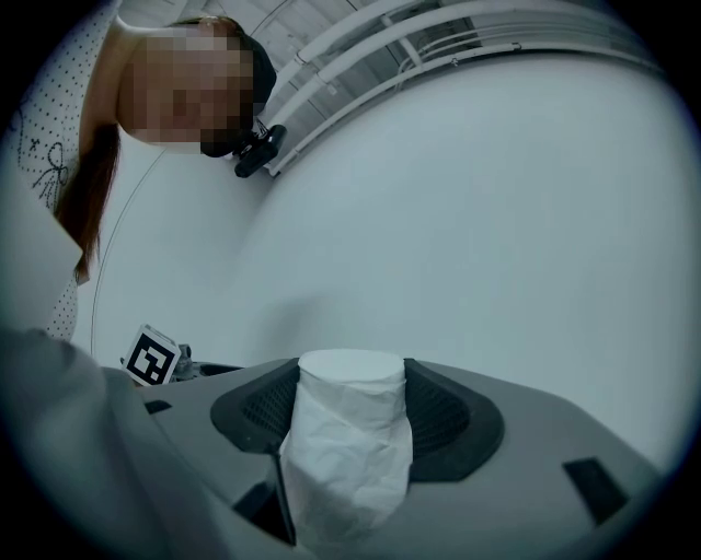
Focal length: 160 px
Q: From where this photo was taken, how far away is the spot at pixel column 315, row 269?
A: 36 cm
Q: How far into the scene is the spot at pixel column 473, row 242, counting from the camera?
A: 18 cm
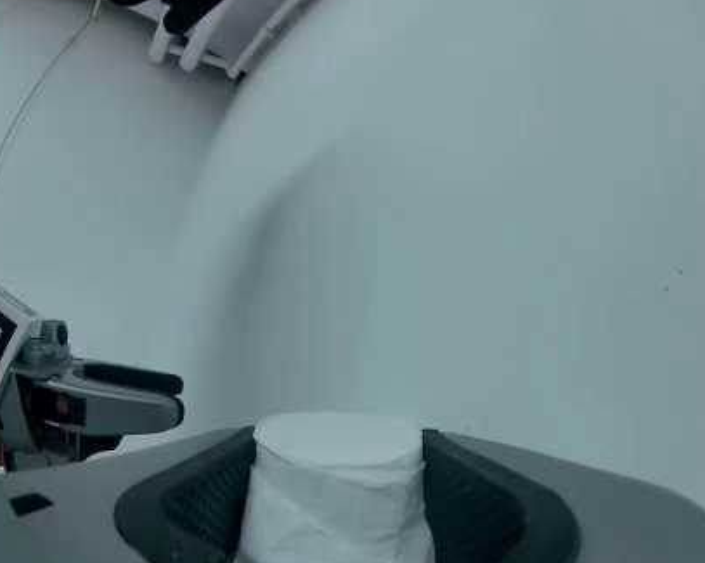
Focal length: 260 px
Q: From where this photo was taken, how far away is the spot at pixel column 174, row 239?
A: 85 cm
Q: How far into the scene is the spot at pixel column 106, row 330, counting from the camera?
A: 64 cm
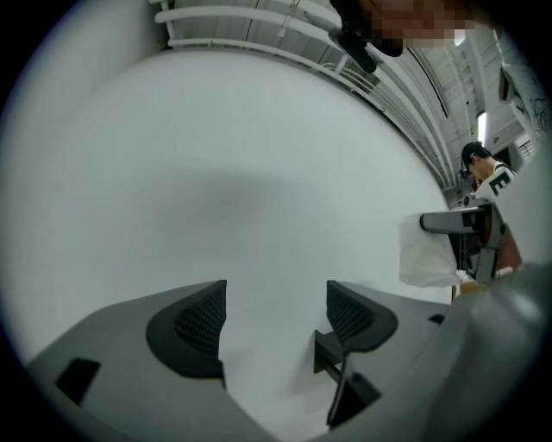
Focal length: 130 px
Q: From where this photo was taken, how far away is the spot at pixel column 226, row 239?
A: 17 cm
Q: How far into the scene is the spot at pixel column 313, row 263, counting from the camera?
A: 20 cm
